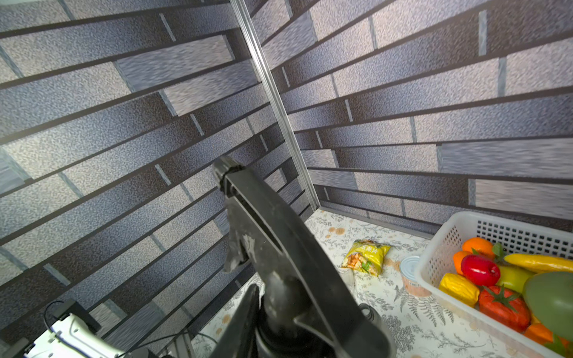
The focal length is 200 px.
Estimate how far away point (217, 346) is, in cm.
6.4
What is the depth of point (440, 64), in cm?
45.3
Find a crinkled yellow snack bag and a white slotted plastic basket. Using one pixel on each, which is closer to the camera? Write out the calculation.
Crinkled yellow snack bag: at (367, 252), depth ≈ 64.5 cm
White slotted plastic basket: at (524, 237), depth ≈ 46.6 cm
Comparison: 46.6 < 64.5
Closer to the camera: white slotted plastic basket
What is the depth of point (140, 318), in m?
0.635
